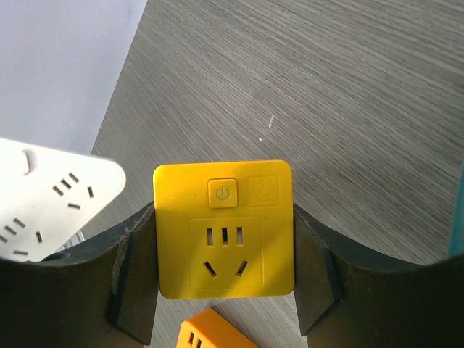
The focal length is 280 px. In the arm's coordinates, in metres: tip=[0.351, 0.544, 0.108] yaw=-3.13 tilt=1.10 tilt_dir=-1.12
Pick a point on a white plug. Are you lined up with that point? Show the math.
White plug: pixel (54, 190)
Spot straight below the gripper: (300, 204)
Gap right in the image ≈ -0.108 m
Gap up in the image ≈ 0.008 m
Image right, in the arm's axes = (cos(yaw), sin(yaw)) = (cos(-3.13), sin(-3.13)) = (-1.000, -0.012)
Image up, in the arm's axes = (-sin(yaw), cos(yaw)) = (0.012, -1.000)
Move = gap right × image right + gap up × image up = -0.108 × (-1.000, -0.012) + 0.008 × (0.012, -1.000) = (0.108, -0.007) m
Target = tip + move = (0.351, 0.544) + (0.108, -0.007) = (0.459, 0.537) m
Distance to move = √(0.108² + (-0.007)²) = 0.108 m
Lined up (within 0.02 m)? 0.108 ≥ 0.02, so no
